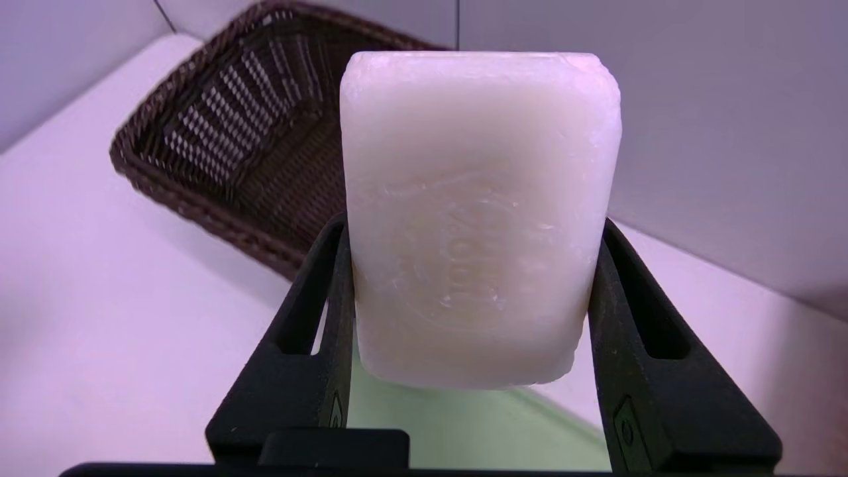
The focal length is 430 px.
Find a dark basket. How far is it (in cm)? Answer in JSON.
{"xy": [225, 150], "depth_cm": 36.9}
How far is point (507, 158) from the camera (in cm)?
9.2
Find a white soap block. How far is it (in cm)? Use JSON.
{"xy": [481, 131], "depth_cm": 9.0}
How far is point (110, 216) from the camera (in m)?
0.392
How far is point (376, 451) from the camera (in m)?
0.060
